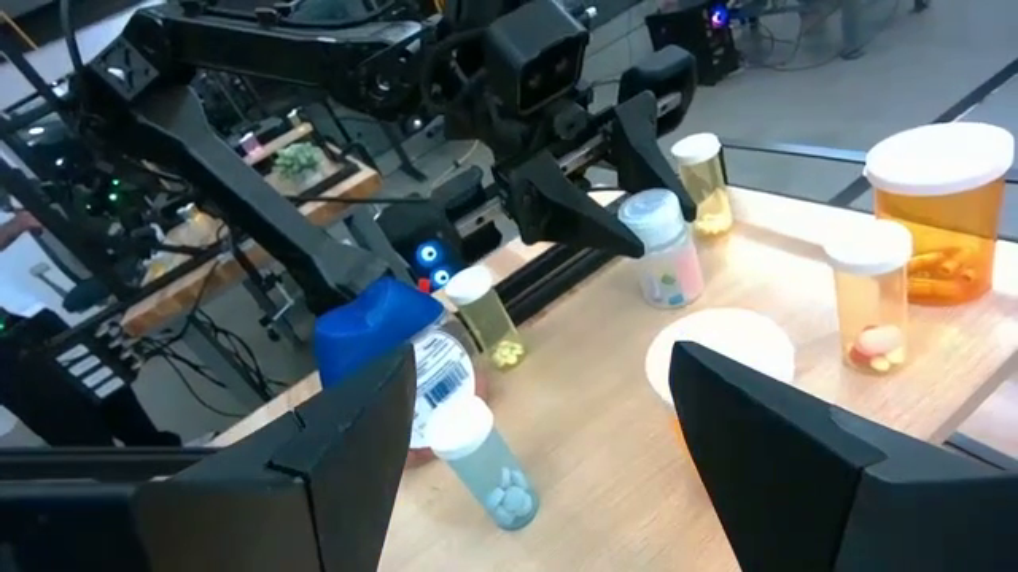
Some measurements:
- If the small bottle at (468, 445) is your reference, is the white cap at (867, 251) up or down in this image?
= up
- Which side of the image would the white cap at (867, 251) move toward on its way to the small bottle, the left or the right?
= left
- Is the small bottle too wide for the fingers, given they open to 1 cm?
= Yep
